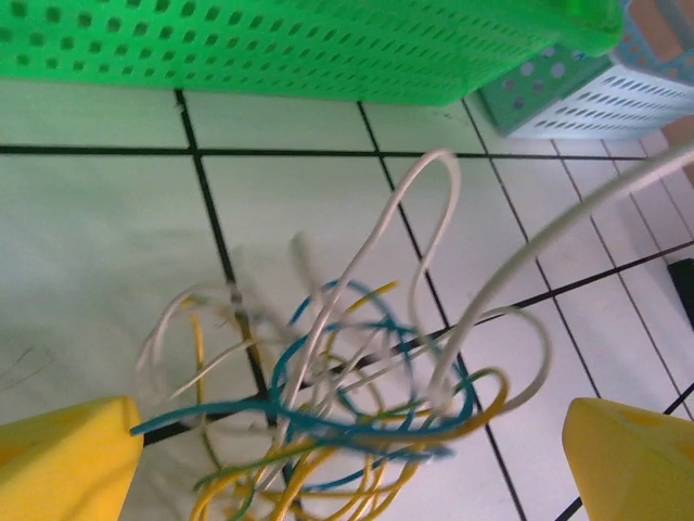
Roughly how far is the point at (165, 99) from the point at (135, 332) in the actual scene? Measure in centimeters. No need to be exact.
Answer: It comes to 10 centimeters.
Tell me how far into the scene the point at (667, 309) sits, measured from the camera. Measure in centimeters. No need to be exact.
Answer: It's 35 centimeters away.
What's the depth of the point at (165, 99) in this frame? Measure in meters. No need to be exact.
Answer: 0.17 meters, roughly.
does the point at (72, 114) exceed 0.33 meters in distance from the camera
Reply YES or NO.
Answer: NO.
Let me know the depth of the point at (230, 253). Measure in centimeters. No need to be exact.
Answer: That's 16 centimeters.
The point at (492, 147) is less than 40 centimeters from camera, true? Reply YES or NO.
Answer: YES.
